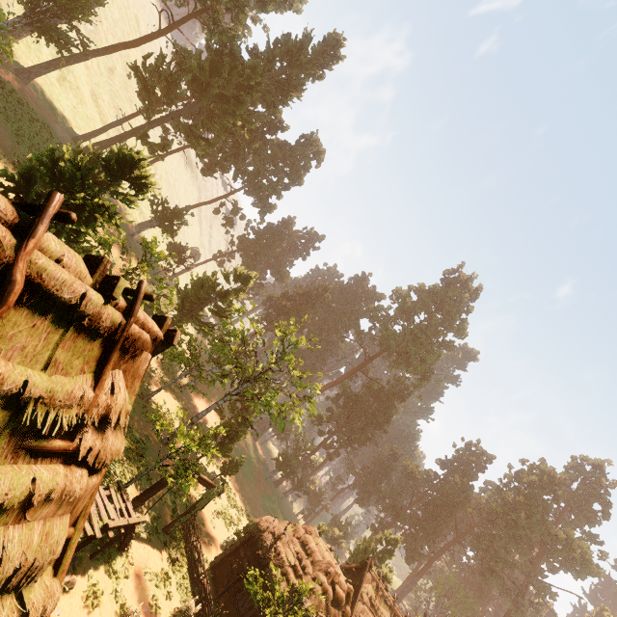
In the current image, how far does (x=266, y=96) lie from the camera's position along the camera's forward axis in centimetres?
3572

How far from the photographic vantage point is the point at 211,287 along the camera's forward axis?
32219mm

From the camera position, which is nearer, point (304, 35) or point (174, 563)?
point (174, 563)

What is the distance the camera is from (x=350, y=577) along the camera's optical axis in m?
24.3

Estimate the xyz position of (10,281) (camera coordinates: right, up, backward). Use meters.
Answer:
(-2.97, 0.27, -3.07)

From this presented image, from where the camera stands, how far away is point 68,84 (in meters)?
37.6

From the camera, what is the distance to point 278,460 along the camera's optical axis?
1843 inches

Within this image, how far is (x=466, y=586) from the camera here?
205 feet

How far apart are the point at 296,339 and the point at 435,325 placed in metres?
38.3

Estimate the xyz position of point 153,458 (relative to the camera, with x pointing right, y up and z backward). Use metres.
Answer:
(-10.31, -9.99, -20.56)

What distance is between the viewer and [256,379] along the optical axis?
90.2ft

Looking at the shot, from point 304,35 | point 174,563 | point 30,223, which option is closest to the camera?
point 30,223

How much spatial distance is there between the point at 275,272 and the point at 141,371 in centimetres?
5361

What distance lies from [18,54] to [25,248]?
4246 centimetres

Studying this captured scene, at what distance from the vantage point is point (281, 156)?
4609cm

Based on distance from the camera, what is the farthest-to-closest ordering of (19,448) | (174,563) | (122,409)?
1. (174,563)
2. (122,409)
3. (19,448)

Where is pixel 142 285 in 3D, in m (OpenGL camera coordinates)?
(-2.79, 0.38, -5.18)

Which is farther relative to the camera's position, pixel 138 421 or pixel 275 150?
pixel 275 150

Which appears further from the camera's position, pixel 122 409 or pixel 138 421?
pixel 138 421

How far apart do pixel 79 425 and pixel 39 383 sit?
121 centimetres

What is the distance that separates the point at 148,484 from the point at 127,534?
681cm

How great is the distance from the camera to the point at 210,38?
87.9ft

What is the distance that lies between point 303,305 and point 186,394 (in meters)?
26.7
